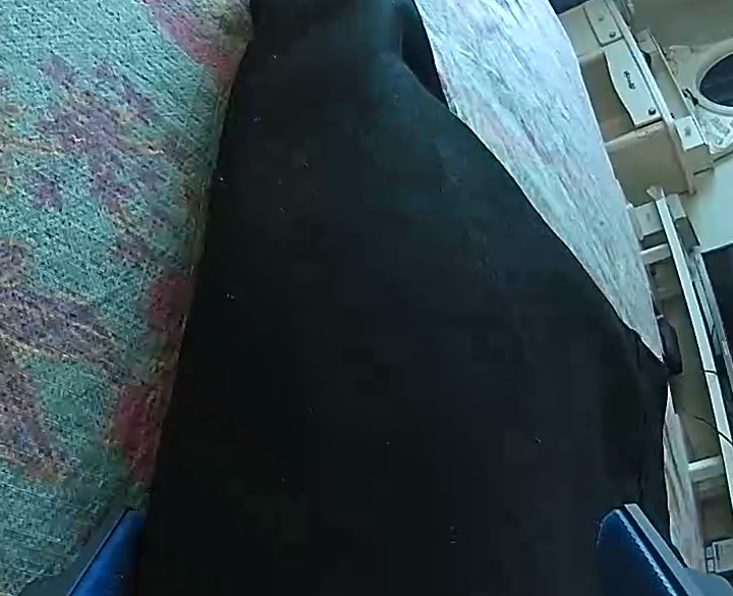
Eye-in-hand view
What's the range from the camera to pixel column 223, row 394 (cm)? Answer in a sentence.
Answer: From the lens, pixel column 223, row 394 is about 11.9 centimeters away.
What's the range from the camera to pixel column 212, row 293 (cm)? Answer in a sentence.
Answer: From the lens, pixel column 212, row 293 is about 13.1 centimeters away.
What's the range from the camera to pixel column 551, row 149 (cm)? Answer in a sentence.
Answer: From the lens, pixel column 551, row 149 is about 67.2 centimeters away.
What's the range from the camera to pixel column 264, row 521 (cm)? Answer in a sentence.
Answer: From the lens, pixel column 264, row 521 is about 10.9 centimeters away.
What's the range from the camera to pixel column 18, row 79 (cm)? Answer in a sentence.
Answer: From the lens, pixel column 18, row 79 is about 11.8 centimeters away.
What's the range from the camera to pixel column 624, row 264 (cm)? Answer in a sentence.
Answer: From the lens, pixel column 624, row 264 is about 91.1 centimeters away.
